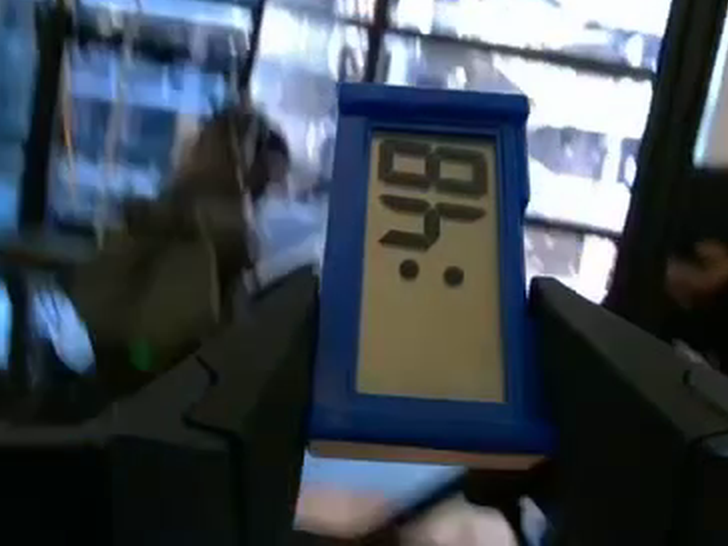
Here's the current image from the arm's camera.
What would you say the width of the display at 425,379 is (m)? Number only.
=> 0.031
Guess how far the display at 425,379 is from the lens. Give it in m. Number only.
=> 0.096
